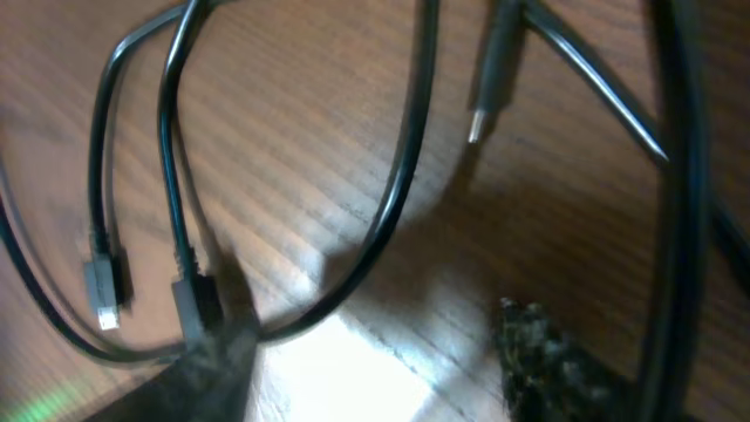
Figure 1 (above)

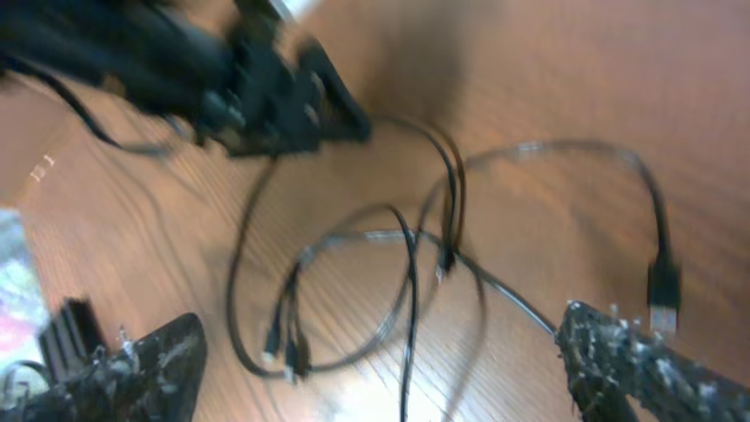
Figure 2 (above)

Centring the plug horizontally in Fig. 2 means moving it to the left.
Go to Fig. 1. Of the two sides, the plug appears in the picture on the left.
